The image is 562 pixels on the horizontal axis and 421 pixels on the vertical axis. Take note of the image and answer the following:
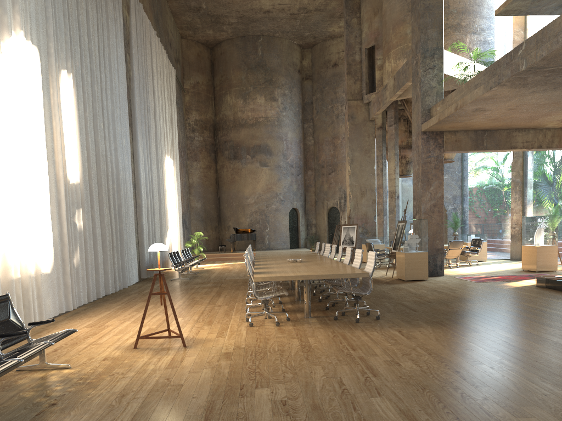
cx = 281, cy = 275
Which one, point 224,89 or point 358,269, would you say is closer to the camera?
point 358,269

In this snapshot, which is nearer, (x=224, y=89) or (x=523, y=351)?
(x=523, y=351)

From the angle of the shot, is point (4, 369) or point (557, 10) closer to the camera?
point (4, 369)

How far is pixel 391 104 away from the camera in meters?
18.6

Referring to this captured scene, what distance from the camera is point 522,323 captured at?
6.62m

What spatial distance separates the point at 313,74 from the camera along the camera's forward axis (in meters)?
27.2

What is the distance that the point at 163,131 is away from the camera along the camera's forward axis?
1830 centimetres

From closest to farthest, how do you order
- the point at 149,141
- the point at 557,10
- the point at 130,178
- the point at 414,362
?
the point at 414,362
the point at 557,10
the point at 130,178
the point at 149,141

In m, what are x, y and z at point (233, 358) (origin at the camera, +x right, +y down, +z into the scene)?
(-0.52, 0.91, 5.32)

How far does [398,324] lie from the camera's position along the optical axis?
6863mm

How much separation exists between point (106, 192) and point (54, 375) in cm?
697

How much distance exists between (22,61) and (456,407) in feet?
24.6

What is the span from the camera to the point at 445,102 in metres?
11.6

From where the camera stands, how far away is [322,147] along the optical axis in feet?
88.3

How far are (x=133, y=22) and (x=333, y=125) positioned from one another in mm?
14132

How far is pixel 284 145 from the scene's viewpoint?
26.0 metres

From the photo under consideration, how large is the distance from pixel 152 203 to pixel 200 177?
35.5 feet

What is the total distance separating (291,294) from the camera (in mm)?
10490

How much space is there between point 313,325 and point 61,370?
3.39 meters

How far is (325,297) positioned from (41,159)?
219 inches

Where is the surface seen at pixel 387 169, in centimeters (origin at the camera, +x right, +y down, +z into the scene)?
(582, -581, 2642)

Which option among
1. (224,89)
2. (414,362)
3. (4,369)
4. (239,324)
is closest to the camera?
(4,369)

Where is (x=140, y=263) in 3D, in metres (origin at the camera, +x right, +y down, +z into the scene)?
(-4.25, -0.37, 14.56)
